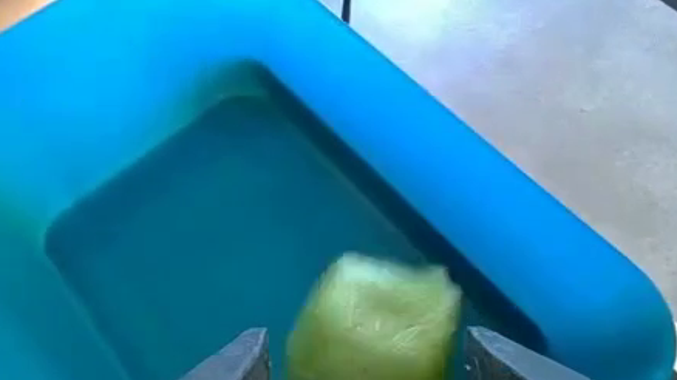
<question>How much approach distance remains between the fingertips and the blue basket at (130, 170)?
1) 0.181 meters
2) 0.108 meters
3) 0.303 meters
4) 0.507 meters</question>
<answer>2</answer>
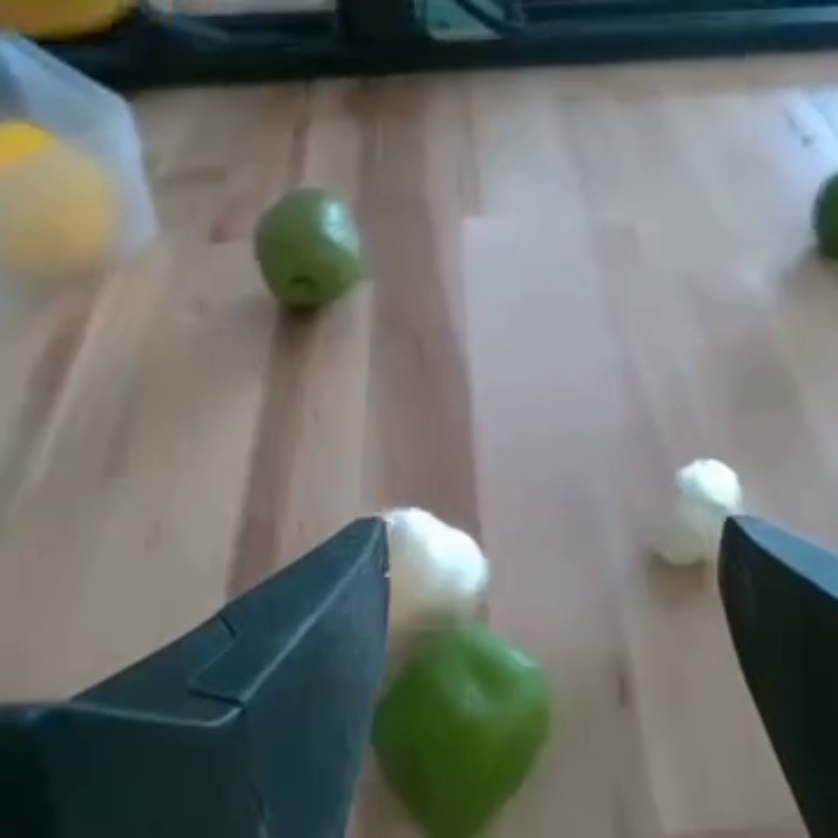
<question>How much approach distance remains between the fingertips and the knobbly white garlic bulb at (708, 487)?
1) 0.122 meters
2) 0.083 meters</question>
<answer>1</answer>
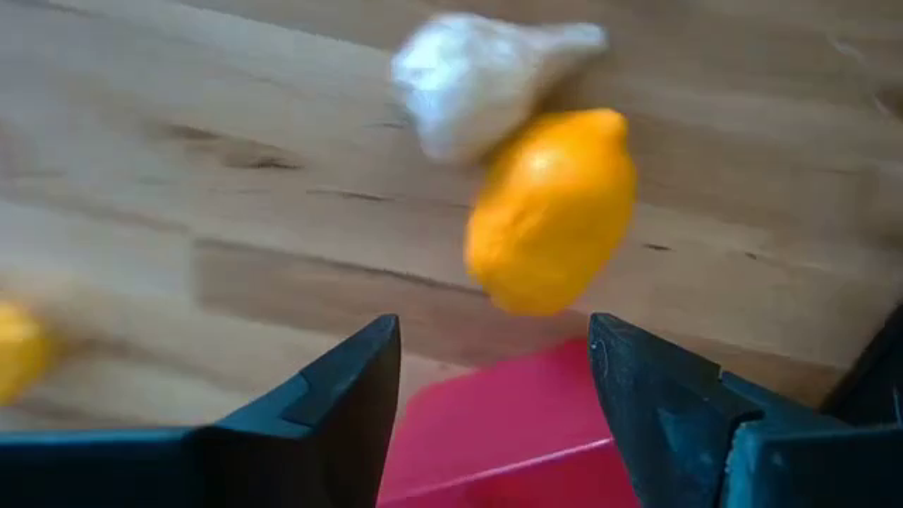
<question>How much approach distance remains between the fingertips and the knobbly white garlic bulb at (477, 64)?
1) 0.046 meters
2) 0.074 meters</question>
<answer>1</answer>
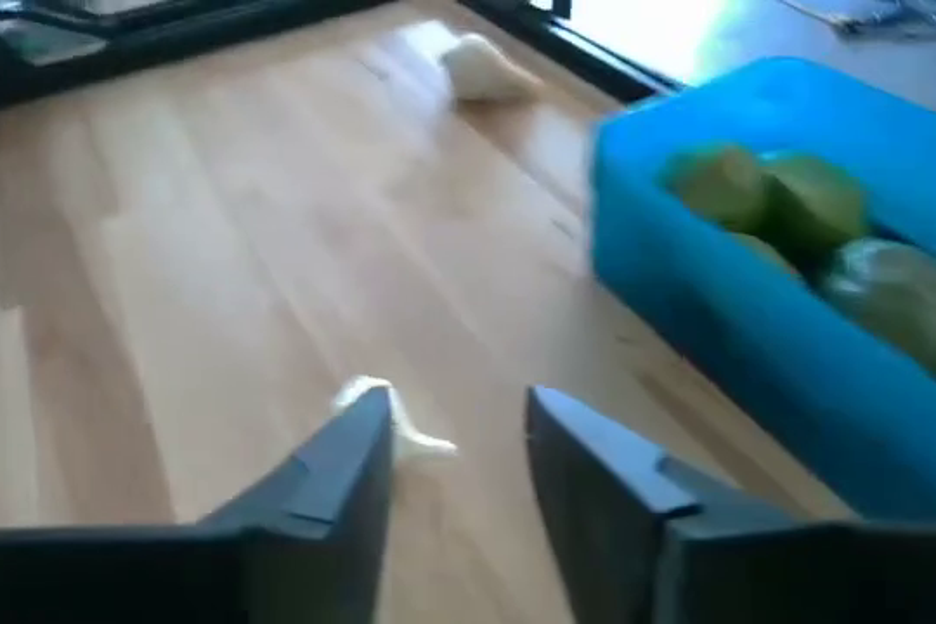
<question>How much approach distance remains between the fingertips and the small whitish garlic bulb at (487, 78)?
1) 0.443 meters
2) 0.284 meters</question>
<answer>2</answer>
